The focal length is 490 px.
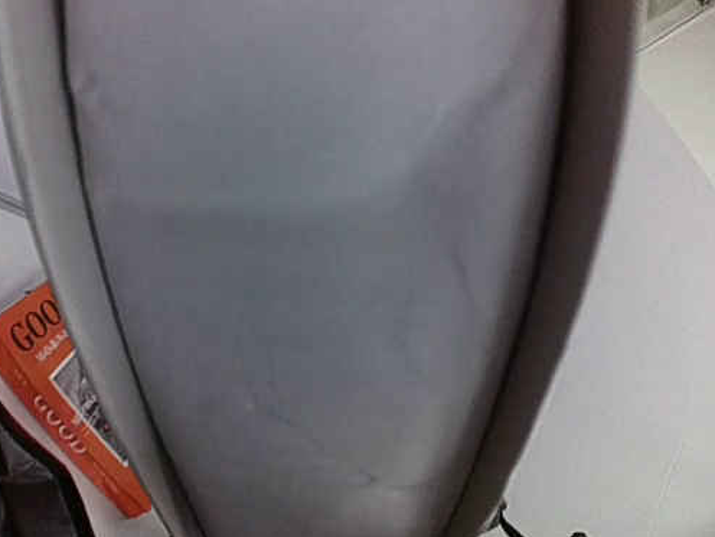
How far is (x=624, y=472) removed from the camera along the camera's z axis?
64.5 cm

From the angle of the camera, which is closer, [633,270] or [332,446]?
[332,446]

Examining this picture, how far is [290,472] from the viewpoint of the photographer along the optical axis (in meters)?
0.068

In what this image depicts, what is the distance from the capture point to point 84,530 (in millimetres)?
320

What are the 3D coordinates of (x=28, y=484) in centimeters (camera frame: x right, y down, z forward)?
(-26.7, 18.5, 31.6)

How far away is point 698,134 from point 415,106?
1.506m

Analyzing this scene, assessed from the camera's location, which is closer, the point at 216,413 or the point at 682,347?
the point at 216,413

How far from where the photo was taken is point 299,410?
0.215 ft

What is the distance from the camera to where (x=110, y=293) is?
2.33 inches

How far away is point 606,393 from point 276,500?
0.737 metres

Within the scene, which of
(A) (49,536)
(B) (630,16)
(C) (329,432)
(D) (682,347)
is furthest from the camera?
(D) (682,347)

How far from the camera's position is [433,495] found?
72 millimetres

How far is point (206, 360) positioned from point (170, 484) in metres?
0.025

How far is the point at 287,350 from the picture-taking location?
63mm

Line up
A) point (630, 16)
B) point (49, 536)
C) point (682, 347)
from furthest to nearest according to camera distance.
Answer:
point (682, 347) > point (49, 536) > point (630, 16)

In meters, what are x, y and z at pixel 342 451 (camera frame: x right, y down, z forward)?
(-0.002, 0.026, 0.068)

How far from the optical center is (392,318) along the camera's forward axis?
0.062m

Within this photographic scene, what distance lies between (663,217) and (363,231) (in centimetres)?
81.1

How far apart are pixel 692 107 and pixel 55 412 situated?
160.3cm

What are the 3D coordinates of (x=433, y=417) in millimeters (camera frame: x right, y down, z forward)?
(11, 21, 67)

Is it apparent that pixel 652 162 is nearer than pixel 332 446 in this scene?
No

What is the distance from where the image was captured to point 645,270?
688 mm

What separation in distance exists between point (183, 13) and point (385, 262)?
0.125 ft
